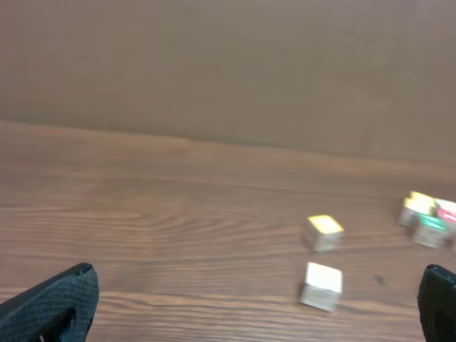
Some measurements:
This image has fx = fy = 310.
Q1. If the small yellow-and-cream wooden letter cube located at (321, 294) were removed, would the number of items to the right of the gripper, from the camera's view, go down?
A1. yes

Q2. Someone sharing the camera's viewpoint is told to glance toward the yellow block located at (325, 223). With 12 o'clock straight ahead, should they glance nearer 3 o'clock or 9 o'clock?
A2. 3 o'clock

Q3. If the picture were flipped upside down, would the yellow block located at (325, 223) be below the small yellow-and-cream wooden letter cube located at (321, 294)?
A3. yes

